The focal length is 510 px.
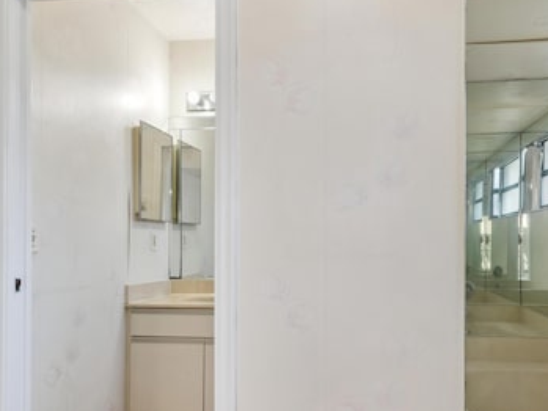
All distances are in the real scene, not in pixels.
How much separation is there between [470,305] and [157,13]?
2.57 meters

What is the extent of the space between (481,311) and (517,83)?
723mm

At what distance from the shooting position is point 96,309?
2.73m

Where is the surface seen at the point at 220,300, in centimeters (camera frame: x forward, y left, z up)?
(169, 17, -31)

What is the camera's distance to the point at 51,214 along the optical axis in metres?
2.38

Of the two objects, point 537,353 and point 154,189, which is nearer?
point 537,353

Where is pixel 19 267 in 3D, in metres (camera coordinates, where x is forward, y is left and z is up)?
(1.90, 0.89, -0.22)

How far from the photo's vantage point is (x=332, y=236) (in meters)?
1.63

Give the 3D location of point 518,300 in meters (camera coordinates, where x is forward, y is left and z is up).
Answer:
(1.54, -0.76, -0.29)

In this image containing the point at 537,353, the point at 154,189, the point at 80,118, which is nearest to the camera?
the point at 537,353

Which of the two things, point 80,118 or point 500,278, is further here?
point 80,118

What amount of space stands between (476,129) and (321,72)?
52cm

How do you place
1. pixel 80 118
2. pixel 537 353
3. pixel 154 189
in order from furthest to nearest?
pixel 154 189 > pixel 80 118 > pixel 537 353

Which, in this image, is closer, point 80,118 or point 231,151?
point 231,151

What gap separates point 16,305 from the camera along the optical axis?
189 cm

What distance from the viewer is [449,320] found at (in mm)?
1558

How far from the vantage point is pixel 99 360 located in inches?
108

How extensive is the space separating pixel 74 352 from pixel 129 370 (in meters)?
0.55

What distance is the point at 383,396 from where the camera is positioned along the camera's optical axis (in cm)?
159

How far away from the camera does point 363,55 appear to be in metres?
1.60

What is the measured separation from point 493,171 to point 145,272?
2.30 meters

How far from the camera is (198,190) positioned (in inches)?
142

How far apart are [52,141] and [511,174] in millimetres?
1928
